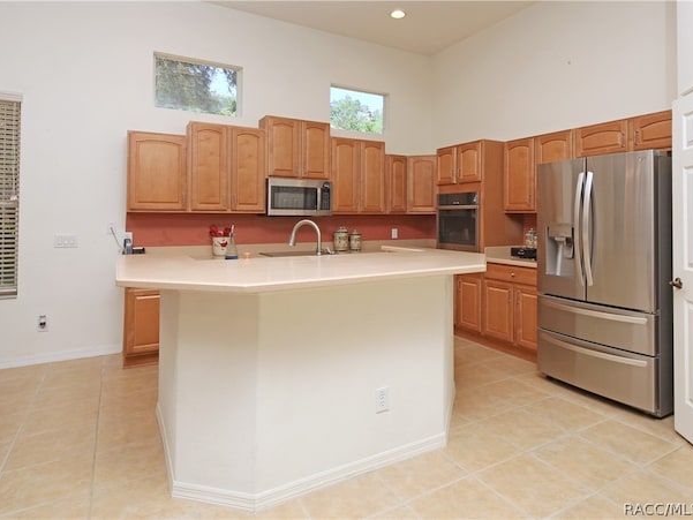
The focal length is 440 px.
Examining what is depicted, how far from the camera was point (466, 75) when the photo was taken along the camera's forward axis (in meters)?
5.33

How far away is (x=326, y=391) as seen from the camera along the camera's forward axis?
205 centimetres

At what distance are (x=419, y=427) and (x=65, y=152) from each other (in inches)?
146

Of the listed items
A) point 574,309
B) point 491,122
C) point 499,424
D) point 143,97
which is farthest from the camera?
point 491,122

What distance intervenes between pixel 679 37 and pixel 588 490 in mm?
2793

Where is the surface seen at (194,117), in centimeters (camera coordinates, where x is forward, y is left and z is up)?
(440, 153, 144)

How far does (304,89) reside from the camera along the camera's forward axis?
16.3 ft

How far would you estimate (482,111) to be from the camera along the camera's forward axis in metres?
5.13

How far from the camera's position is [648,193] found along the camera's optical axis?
2.74m

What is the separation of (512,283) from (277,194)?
7.97 feet

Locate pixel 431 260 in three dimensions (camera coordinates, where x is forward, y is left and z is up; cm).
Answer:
(250, -49, 0)

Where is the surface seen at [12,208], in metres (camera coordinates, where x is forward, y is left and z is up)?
(3.72, 2.83, 0.44)

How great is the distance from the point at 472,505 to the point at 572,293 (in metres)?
1.90

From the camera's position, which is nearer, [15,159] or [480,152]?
[15,159]

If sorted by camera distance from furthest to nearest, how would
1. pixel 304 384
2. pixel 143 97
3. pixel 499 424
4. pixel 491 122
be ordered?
pixel 491 122 → pixel 143 97 → pixel 499 424 → pixel 304 384

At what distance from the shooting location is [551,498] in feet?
6.38

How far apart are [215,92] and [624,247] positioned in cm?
396

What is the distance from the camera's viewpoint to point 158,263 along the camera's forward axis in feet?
7.35

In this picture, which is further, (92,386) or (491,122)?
(491,122)

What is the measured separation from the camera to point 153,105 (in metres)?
4.20

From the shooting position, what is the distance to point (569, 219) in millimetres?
3207

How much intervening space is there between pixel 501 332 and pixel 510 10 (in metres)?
3.36

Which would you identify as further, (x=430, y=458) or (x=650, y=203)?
(x=650, y=203)
